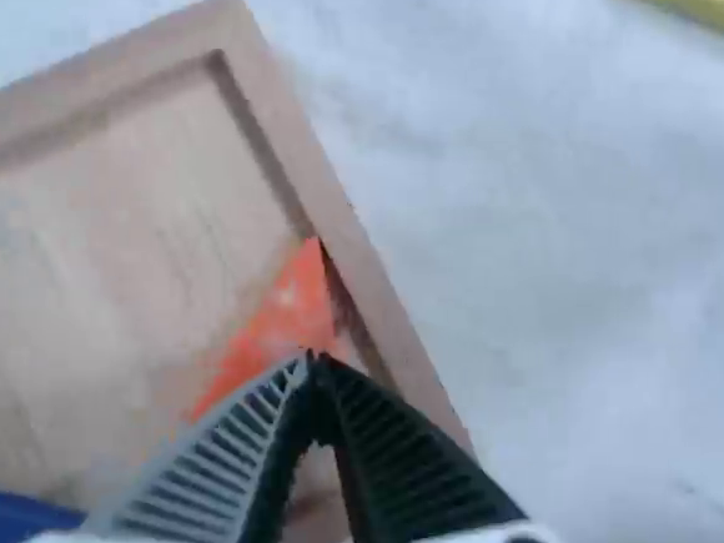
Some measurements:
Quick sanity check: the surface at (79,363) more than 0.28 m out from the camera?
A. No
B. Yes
A.

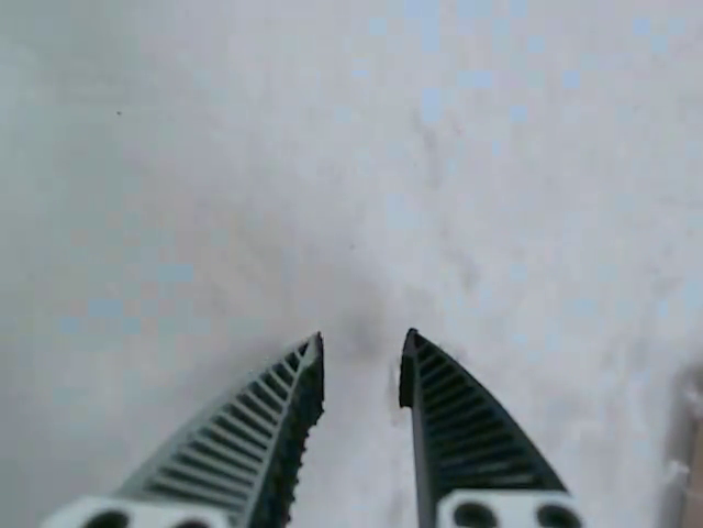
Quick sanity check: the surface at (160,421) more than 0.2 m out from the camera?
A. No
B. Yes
A.

